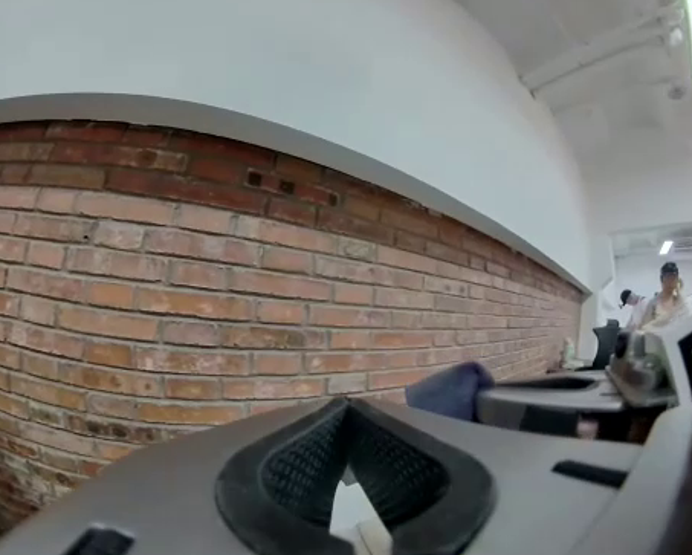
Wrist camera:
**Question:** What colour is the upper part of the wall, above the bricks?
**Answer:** White

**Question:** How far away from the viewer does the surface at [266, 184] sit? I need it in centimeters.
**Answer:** The surface at [266, 184] sits about 49.9 cm away.

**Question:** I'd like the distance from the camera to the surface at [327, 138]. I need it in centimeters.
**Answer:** The depth is 41.5 cm.

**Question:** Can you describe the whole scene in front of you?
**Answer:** I see an indoor space with a long brick wall below a smooth white upper wall, curving in a wide-angle view. Dark textured gripper fingers are in the foreground over a grey surface, with another grey surface and a dark blue item further along. People wearing dark headwear are in the background on the right, near a bright ceiling light.

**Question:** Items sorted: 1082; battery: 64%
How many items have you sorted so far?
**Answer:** I have sorted 1082 items so far.

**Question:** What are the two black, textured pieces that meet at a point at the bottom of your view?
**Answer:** They are the fingers of the gripper.

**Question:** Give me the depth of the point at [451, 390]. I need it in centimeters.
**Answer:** It's 15.6 cm away.

